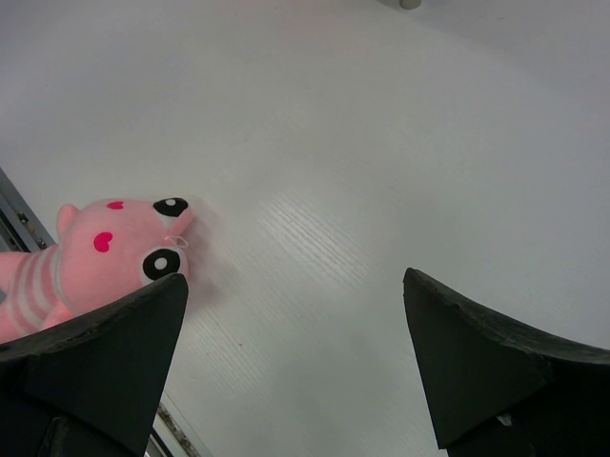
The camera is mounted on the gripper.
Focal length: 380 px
Question: Not the pixel distance, the real one: how far is the surface at 104,181 from the surface at 385,272?
A. 175mm B. 322mm C. 592mm D. 1090mm
Answer: B

Question: Depth check: which is nearer the camera, the surface at 455,311 or the surface at 292,30?
A. the surface at 455,311 B. the surface at 292,30
Answer: A

Question: Estimate the distance between the camera and the surface at 32,106.
A. 1019mm B. 476mm
Answer: B

Question: depth of the surface at 35,220
A. 419mm B. 165mm C. 263mm
Answer: A

Question: Quick check: how far is the surface at 292,30 from the surface at 455,311?
A. 246mm B. 754mm C. 430mm
Answer: C

Question: What is the true 3D distance from the surface at 32,106 to the surface at 35,220?
A. 116mm B. 165mm
Answer: B

Question: Who's farther from the camera here, the surface at 98,281 or the surface at 104,181?
A. the surface at 104,181 B. the surface at 98,281
Answer: A

Question: Report the depth value at the surface at 385,272.
A. 333mm B. 575mm C. 193mm
Answer: A

